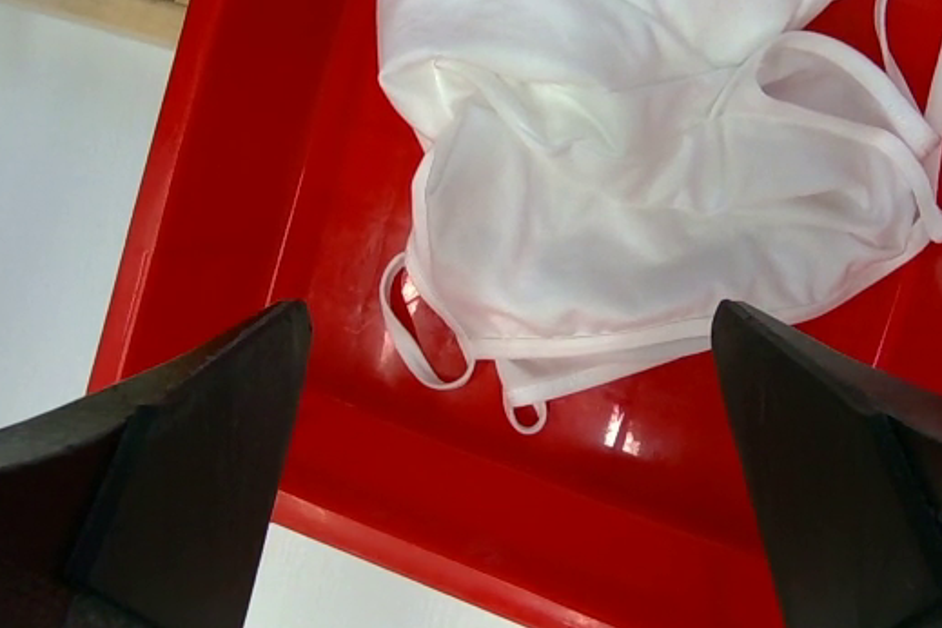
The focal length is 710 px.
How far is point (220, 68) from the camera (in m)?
0.254
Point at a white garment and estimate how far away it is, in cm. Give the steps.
Pixel: (652, 153)
Edge pixels: (420, 139), (941, 135)
Size in pixels = √((941 − 420)² + (139 − 135)²) = 521 px
True size ≈ 19.0 cm
Distance from the camera = focal length × true size / size in pixels = 710 × 19.0 / 521 = 25.9 cm
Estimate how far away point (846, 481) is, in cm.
9.1
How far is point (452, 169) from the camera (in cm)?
25.6
